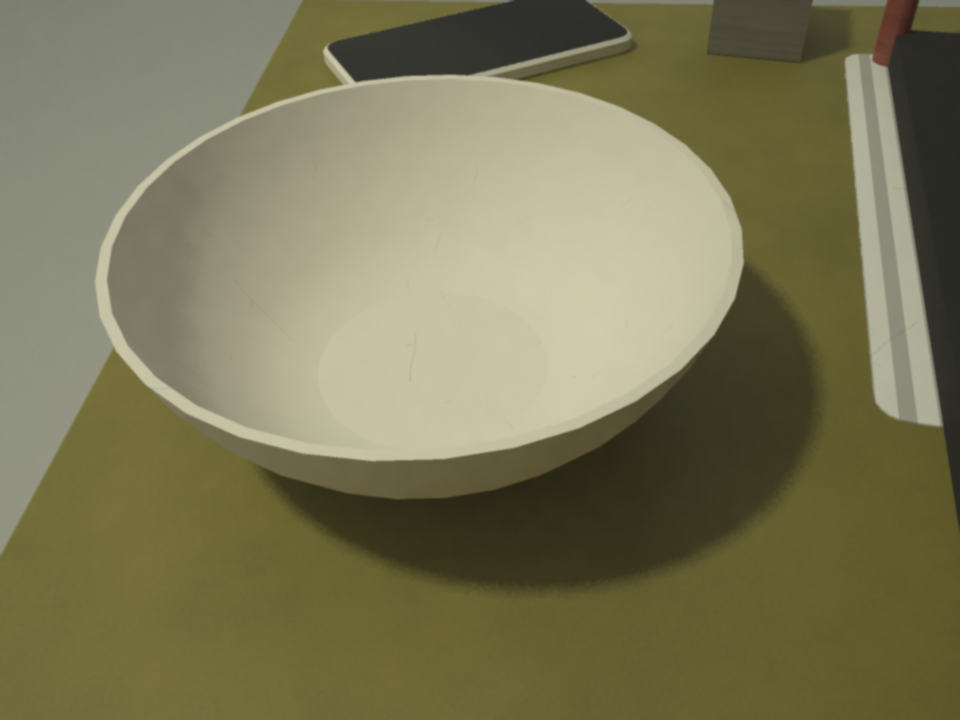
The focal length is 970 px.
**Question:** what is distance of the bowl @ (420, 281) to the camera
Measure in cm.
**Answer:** 33.8 centimetres

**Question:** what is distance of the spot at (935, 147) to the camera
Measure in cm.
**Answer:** 37.2 centimetres

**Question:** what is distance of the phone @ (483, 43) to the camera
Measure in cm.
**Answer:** 46.7 centimetres

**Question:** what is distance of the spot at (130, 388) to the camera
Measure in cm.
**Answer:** 31.0 centimetres

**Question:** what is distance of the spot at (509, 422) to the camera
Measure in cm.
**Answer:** 28.9 centimetres

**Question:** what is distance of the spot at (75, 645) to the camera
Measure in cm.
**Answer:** 24.3 centimetres

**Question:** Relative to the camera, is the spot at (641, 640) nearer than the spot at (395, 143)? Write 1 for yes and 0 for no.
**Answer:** 1

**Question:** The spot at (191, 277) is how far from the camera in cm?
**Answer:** 29.8 centimetres

